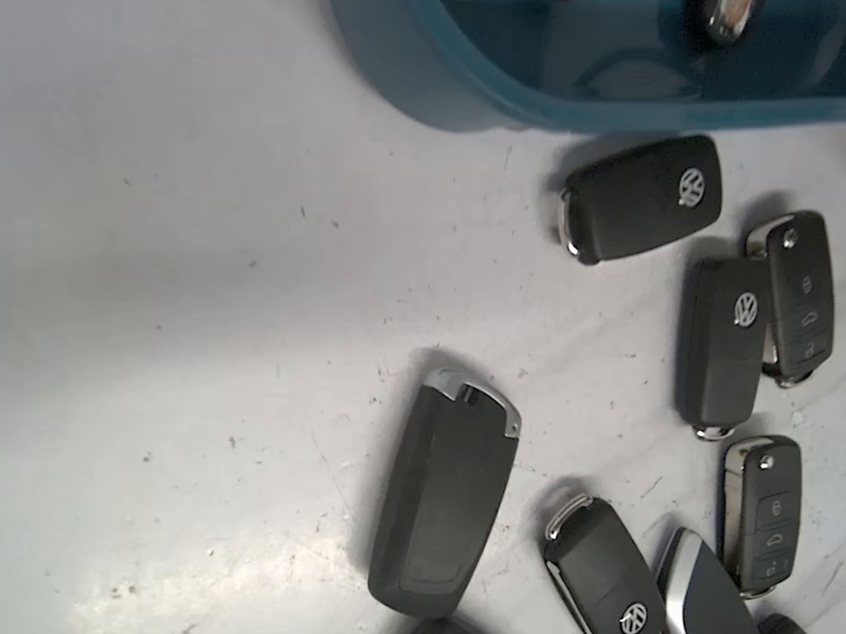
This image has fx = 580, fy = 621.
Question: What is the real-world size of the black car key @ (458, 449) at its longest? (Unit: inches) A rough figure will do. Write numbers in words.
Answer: three inches

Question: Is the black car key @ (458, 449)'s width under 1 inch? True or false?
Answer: false

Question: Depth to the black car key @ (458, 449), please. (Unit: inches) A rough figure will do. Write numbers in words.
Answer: seven inches

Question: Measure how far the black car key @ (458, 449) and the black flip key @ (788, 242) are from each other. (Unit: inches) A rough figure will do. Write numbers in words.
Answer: seven inches

